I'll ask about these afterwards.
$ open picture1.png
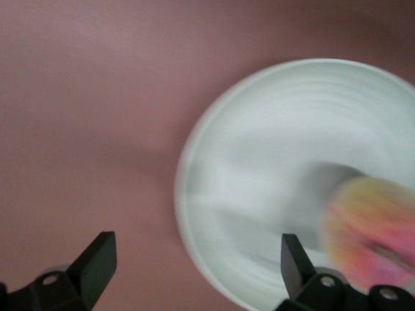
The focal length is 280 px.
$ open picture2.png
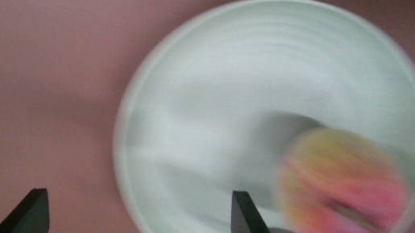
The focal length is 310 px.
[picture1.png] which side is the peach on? right
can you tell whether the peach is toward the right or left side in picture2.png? right
